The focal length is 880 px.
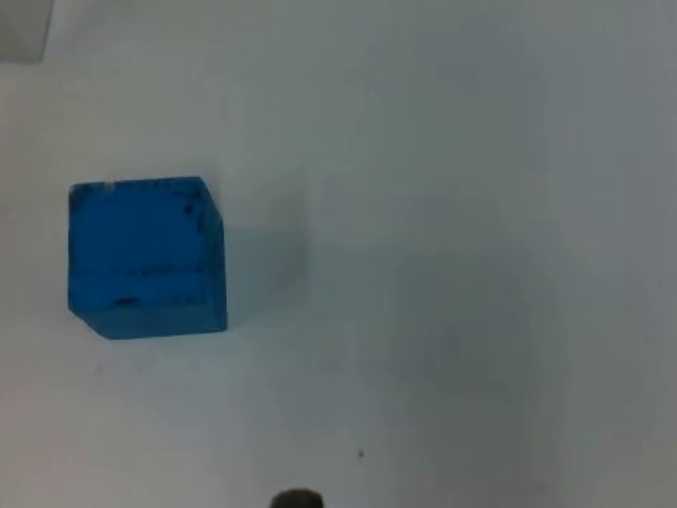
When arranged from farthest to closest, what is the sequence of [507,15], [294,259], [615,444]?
1. [507,15]
2. [294,259]
3. [615,444]

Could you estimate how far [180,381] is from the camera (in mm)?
363

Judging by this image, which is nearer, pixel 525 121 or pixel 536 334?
pixel 536 334

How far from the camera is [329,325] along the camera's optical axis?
36.9cm

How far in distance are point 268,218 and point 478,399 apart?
11.9 centimetres

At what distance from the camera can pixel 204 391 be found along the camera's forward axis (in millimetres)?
361

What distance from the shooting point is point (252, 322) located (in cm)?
37.1

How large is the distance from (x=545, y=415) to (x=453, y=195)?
10.3cm

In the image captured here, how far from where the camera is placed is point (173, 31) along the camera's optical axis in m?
0.420

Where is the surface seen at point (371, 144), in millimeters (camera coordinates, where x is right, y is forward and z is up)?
(15, 397, 49)

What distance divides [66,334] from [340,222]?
12.4 cm

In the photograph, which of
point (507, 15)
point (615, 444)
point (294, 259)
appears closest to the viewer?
point (615, 444)

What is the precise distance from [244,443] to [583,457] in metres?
0.135

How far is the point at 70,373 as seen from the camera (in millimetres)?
366

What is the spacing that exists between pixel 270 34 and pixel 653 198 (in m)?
0.187

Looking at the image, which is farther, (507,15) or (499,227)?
(507,15)

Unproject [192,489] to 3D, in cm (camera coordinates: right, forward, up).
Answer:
(-5.8, 34.8, -9.4)

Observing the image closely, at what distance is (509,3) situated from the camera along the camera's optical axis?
41.9 cm

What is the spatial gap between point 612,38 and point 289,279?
7.28 inches

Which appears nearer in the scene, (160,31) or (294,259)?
(294,259)

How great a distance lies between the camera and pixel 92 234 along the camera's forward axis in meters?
0.332

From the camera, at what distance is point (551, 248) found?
0.377 m

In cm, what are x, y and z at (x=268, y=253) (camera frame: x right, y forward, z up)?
(-3.0, 38.1, 0.0)
